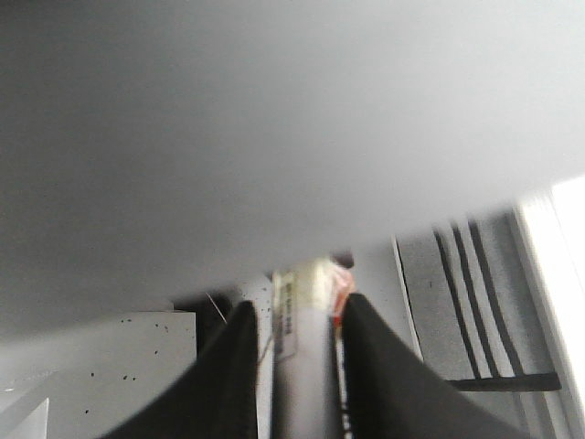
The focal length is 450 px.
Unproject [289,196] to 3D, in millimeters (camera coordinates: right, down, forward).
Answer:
(-1, -3, 93)

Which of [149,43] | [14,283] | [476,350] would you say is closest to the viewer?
[149,43]

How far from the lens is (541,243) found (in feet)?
0.799

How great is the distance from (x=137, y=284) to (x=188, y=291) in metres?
0.012

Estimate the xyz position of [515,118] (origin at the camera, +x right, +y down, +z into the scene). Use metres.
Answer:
(0.050, -0.021, 0.103)

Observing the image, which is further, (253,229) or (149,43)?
(253,229)

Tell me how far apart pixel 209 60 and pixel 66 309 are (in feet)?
0.266

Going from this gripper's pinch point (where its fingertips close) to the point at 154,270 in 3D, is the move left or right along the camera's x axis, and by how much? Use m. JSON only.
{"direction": "left", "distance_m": 0.033}

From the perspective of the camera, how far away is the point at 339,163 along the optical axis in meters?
0.091

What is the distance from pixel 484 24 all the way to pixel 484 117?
0.023 metres

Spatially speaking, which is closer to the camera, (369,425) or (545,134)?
(369,425)

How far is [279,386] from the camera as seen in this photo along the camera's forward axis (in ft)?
0.288

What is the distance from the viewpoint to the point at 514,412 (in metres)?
0.395

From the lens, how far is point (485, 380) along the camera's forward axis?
16.02 inches

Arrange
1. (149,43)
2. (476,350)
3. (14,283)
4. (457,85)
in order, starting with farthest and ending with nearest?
(476,350)
(14,283)
(457,85)
(149,43)

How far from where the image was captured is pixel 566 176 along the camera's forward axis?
14.0cm

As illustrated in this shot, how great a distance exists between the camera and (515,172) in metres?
0.120

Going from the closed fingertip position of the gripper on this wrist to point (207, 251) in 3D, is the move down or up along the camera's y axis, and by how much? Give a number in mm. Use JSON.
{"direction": "up", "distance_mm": 22}

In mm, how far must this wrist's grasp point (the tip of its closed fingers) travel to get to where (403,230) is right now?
41

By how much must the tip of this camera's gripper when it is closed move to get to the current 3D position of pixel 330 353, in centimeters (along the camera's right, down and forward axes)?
(0.6, -0.2, -2.4)

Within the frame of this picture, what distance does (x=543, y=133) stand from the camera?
110 millimetres

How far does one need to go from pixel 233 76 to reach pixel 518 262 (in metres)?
0.317

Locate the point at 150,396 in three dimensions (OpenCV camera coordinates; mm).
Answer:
(-219, 280, 678)

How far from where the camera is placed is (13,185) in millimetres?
88

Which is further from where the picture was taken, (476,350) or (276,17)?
(476,350)

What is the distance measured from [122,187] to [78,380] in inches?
23.13

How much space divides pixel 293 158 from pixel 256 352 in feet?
0.172
